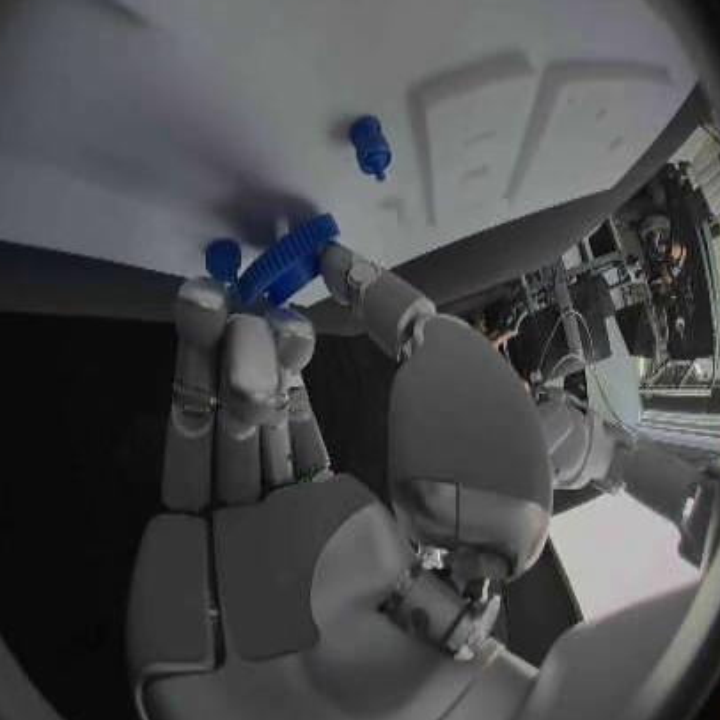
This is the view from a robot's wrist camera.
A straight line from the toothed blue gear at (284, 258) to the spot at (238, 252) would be 43 millimetres long.
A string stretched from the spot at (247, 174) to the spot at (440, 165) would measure 93 millimetres.
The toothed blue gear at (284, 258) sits 105 millimetres from the camera.
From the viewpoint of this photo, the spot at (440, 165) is 102 millimetres away.
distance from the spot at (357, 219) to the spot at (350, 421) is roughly 1145 millimetres
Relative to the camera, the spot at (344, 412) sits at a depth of 1202 millimetres.
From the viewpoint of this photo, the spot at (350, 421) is 1239 millimetres away.
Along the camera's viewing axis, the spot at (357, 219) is 143 millimetres out.
